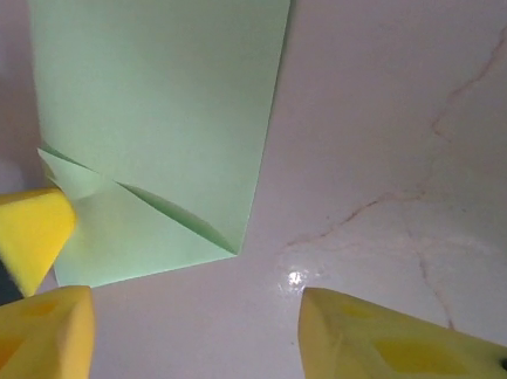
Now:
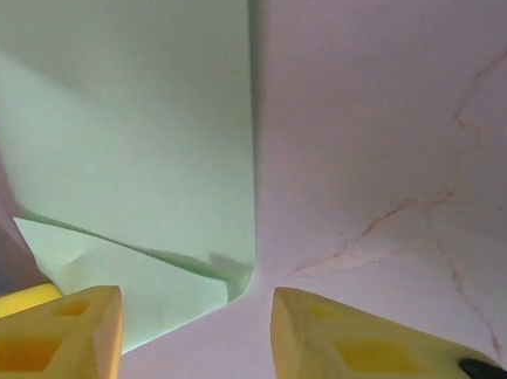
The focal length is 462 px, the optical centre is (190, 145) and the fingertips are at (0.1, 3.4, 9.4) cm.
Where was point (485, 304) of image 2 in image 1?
[445, 290]
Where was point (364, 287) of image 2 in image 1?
[345, 265]
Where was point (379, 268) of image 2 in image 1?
[358, 250]
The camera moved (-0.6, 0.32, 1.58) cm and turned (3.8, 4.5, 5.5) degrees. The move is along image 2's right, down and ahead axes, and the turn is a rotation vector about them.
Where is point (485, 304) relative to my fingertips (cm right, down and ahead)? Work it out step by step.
Same point in image 1: (445, 290)
Lens distortion: small
With the camera's turn undone = (445, 290) rotated by (-3.8, -4.5, -5.5) degrees = (418, 295)
Disparity in x = 418 - 485 = -67 px
Pixels from centre = 418 - 190 = 228 px
Depth = (focal length × move right - pixels from centre × move ahead) / disparity = (462 × (-0.6) - 228 × 1.58) / (-67) = (-277.2 - 360.24) / (-67) = -637.44 / (-67) = 9.5 cm
Right of the camera = (x - centre x) × depth / focal length = (485 - 190) × 9.5 / 462 = 6.1 cm
Down from the camera = (y - centre y) × depth / focal length = (304 - 145) × 9.5 / 462 = 3.3 cm
Offset = (right, down, depth) - fingertips = (6.1, 3.3, 9.5) - (0.1, 3.4, 9.4) = (6.0, -0.1, 0.1) cm
Between the fingers? no
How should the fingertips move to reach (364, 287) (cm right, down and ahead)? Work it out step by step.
Same point in image 1: (345, 265)
Lens distortion: small
With the camera's turn undone = (345, 265) rotated by (-3.8, -4.5, -5.5) degrees = (320, 281)
Disparity in x = 320 - 364 = -44 px
Pixels from centre = 320 - 190 = 130 px
Depth = (focal length × move right - pixels from centre × move ahead) / disparity = (462 × (-0.6) - 130 × 1.58) / (-44) = (-277.2 - 205.4) / (-44) = -482.6 / (-44) = 11.0 cm
Right of the camera = (x - centre x) × depth / focal length = (364 - 190) × 11.0 / 462 = 4.1 cm
Down from the camera = (y - centre y) × depth / focal length = (287 - 145) × 11.0 / 462 = 3.4 cm
Offset = (right, down, depth) - fingertips = (4.1, 3.4, 11.0) - (0.1, 3.4, 9.4) = (4.0, 0.0, 1.6) cm
Between the fingers? maybe
